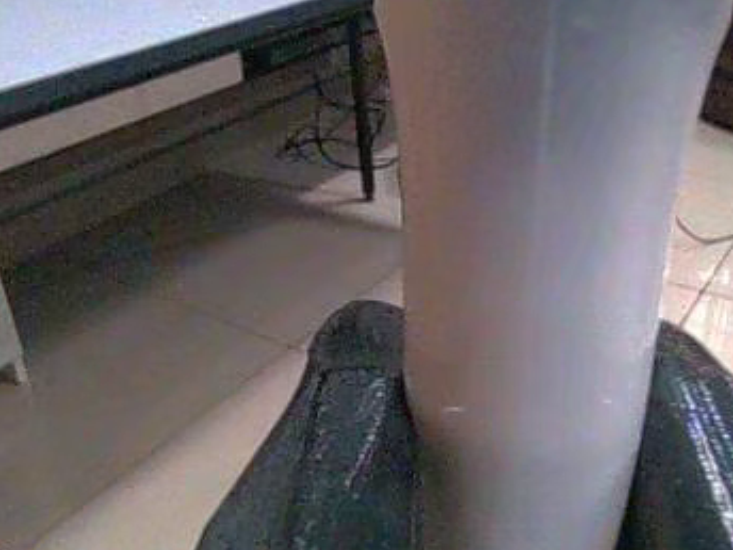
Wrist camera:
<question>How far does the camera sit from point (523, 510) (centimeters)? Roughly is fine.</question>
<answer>7 cm</answer>
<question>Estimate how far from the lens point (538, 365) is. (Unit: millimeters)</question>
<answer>63 mm</answer>
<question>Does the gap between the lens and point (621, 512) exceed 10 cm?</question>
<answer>no</answer>
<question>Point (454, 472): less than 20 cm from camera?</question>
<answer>yes</answer>
